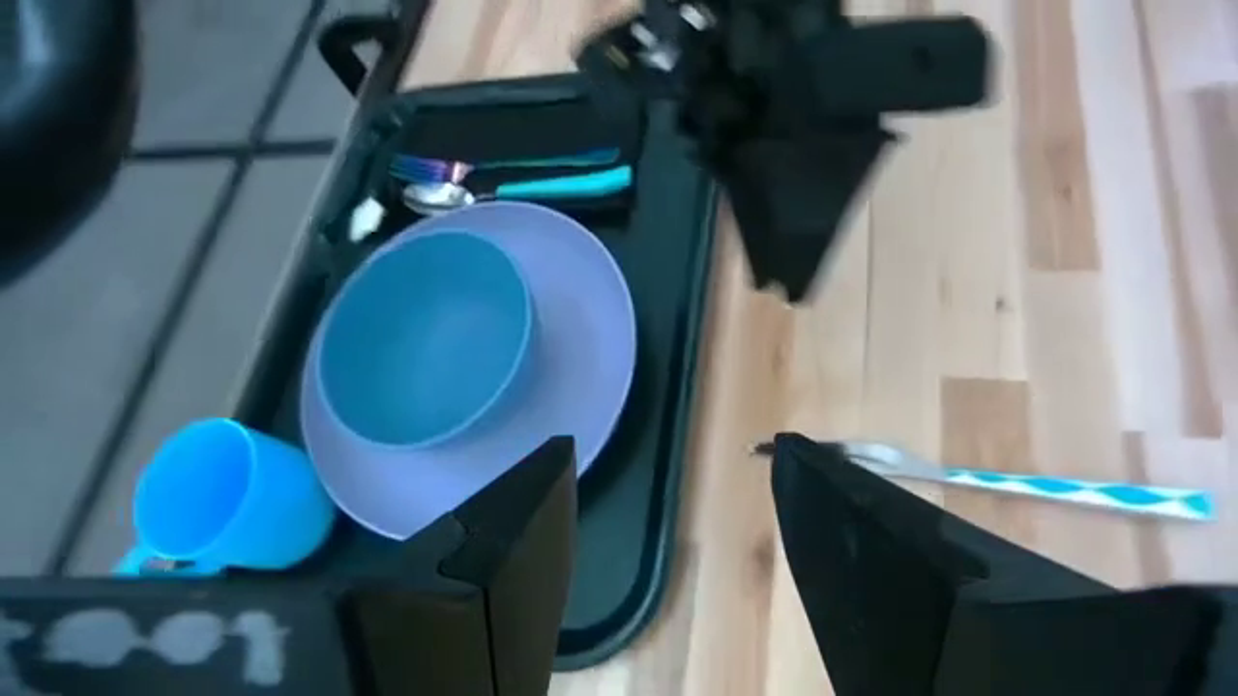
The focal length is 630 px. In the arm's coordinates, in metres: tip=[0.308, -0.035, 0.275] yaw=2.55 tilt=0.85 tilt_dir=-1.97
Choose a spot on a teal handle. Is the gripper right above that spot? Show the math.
Teal handle: pixel (594, 184)
Where the gripper would land: (751, 612)
Offset right in the picture: about -0.088 m
Offset up in the picture: about 0.307 m
Picture right, in the arm's axes = (cos(yaw), sin(yaw)) = (cos(2.55), sin(2.55)) = (-0.830, 0.558)
Picture up, in the arm's axes = (-sin(yaw), cos(yaw)) = (-0.558, -0.830)
Move = offset right * picture right + offset up * picture up = -0.088 * (-0.830, 0.558) + 0.307 * (-0.558, -0.830) = (-0.098, -0.304) m
New position = tip + move = (0.308, -0.035) + (-0.098, -0.304) = (0.210, -0.339) m
Length of the move = sqrt((-0.098)^2 + (-0.304)^2) = 0.319 m
Lined up (within 0.02 m)? 0.319 >= 0.02, so no
